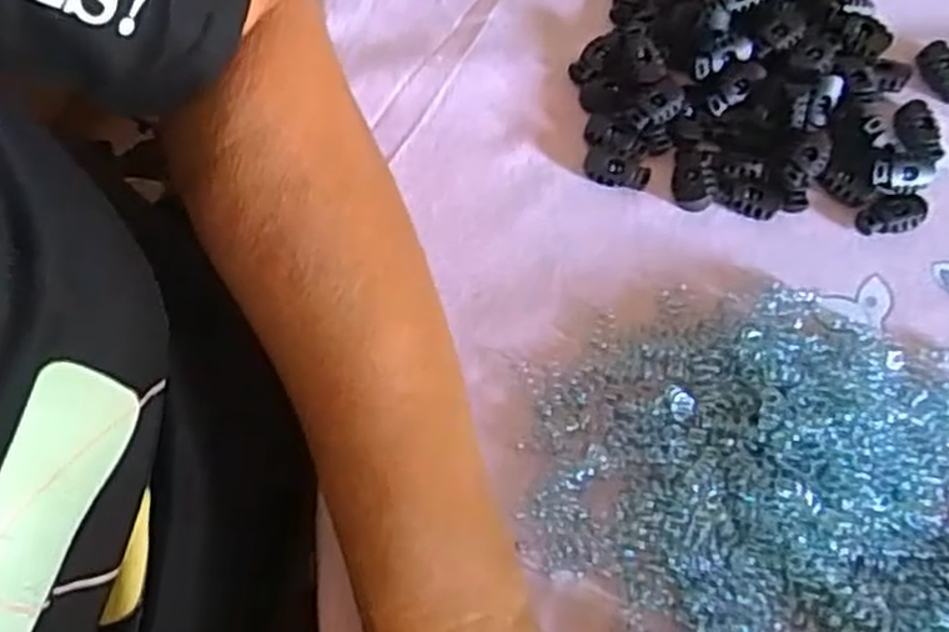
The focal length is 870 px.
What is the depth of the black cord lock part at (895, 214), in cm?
37.1
